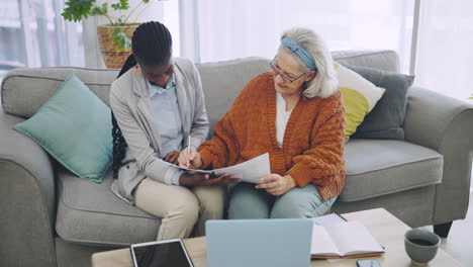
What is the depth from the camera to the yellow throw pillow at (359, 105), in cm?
226.8
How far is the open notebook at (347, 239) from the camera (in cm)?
134.6
